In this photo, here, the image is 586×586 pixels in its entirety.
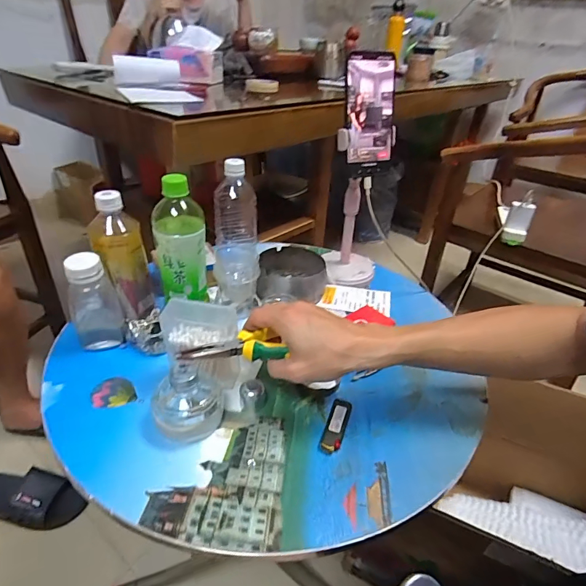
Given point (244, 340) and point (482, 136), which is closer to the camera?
point (244, 340)

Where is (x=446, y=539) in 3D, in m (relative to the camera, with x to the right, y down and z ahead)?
(0.230, 0.370, 0.588)

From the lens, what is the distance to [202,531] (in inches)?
13.49

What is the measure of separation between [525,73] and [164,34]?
1.754m

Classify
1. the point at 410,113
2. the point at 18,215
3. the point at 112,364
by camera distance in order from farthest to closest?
the point at 410,113 → the point at 18,215 → the point at 112,364

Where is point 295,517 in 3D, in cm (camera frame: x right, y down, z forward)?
(0.3, 20.3, 35.5)

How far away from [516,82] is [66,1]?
209.6 centimetres

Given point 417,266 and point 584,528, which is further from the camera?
point 417,266

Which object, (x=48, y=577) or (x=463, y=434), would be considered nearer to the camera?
(x=463, y=434)

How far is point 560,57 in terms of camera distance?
1.927 meters

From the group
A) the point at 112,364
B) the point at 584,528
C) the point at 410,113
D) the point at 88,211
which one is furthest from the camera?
the point at 88,211

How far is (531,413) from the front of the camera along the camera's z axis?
0.738 meters

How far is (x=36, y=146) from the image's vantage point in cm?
169.9

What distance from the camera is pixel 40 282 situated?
1.177 metres

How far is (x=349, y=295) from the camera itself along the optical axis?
65.8 centimetres

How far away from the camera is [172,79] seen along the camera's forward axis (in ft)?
2.865

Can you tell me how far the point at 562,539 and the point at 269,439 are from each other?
63.0cm

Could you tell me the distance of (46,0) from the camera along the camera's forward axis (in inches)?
63.30

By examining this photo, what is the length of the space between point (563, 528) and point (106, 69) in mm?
1420

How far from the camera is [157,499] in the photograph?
14.29 inches

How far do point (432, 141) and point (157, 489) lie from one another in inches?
78.44

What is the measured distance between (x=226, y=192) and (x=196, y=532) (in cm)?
49.1

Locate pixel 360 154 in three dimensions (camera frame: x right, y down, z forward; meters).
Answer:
(0.098, -0.200, 0.569)
